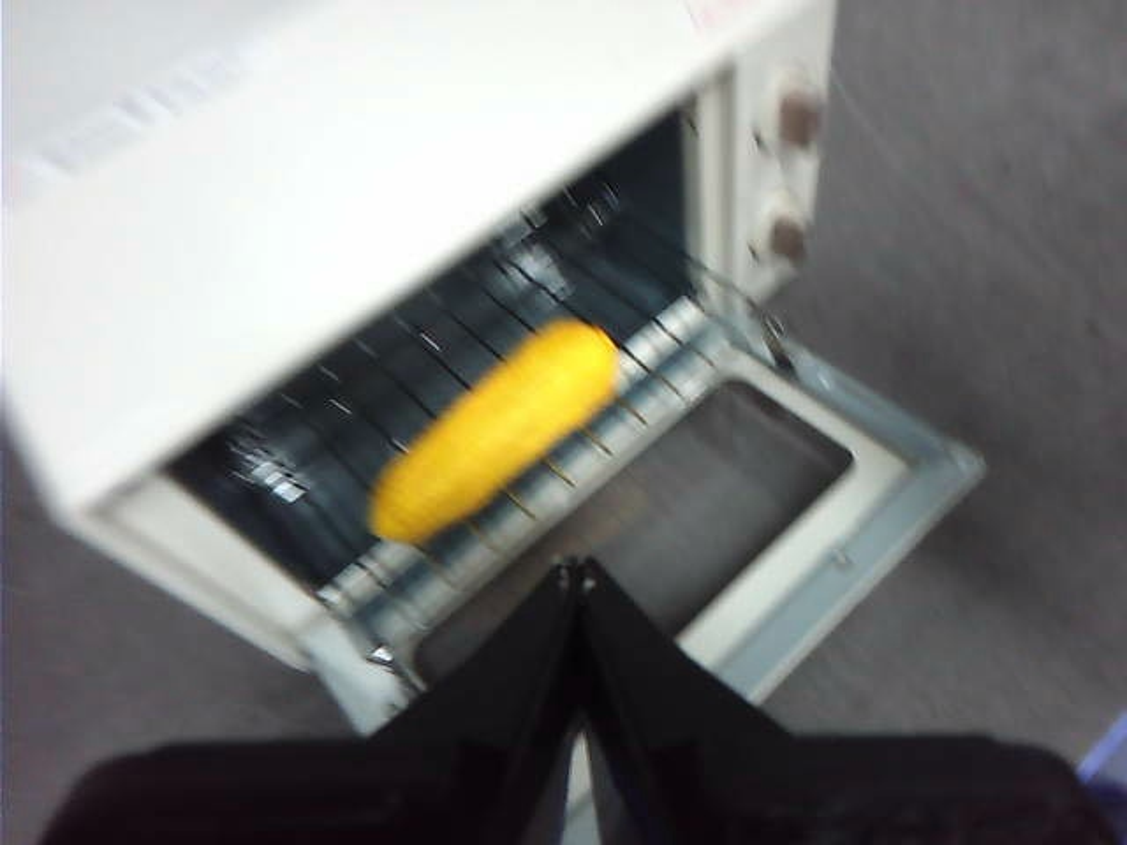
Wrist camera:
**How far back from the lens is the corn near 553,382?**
Maybe 36.3 cm.

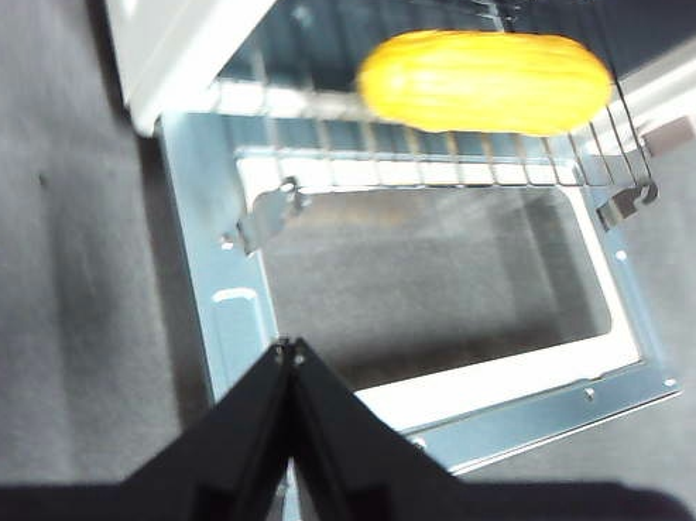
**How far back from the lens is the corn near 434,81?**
Maybe 27.1 cm.

